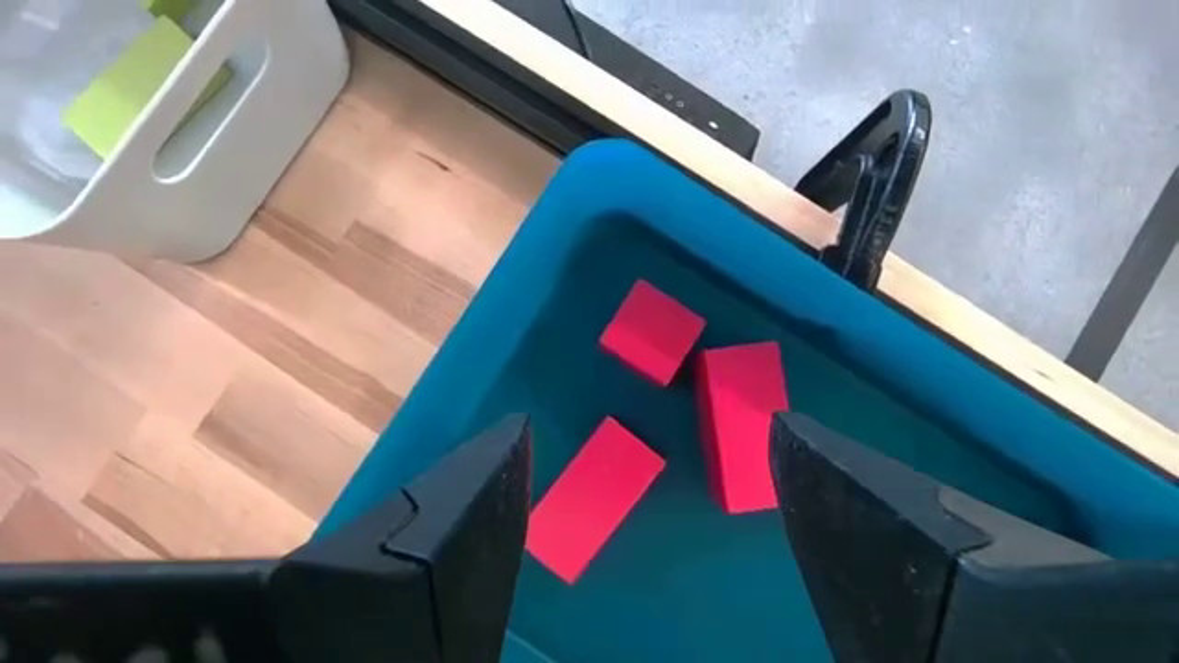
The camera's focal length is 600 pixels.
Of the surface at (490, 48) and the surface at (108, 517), the surface at (490, 48) is higher.
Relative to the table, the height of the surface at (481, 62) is 0.017m.
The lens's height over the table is 0.259m.
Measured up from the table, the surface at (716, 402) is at 0.037m.
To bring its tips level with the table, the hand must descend 0.149m.
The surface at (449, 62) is 0.018m above the table.
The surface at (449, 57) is 0.019m above the table.
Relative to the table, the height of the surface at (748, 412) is 0.037m.
